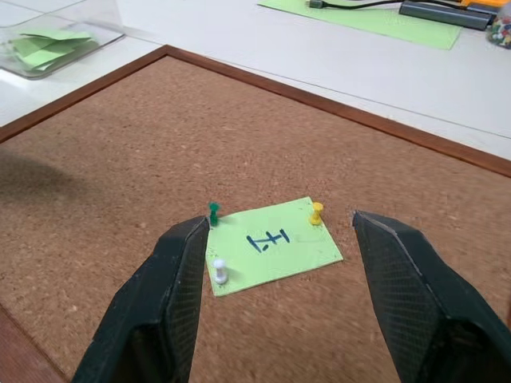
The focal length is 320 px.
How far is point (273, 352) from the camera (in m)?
0.148
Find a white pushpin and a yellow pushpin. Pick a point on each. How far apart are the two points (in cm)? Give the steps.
White pushpin: at (219, 270), depth ~ 16.8 cm
Yellow pushpin: at (316, 211), depth ~ 19.3 cm
Gap in the image plane ~ 6.4 cm
Depth gap = 19.3 - 16.8 = 2.5 cm
Total distance = sqrt(gap in the image plane**2 + depth gap**2) = sqrt(6.4**2 + 2.5**2) = 6.9 cm
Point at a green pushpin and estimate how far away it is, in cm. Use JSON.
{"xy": [213, 211], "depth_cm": 19.2}
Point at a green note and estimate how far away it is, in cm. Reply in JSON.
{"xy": [271, 242], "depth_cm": 18.8}
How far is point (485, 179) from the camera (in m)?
0.227
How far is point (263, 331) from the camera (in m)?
0.154
